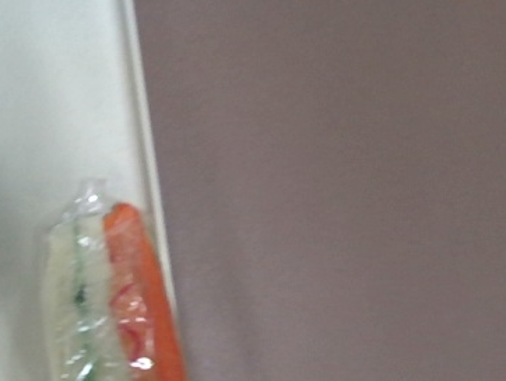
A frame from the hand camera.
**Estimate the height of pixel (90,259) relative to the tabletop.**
about 0.041 m

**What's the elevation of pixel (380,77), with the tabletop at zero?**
about 0.000 m

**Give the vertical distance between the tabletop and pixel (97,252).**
about 0.039 m

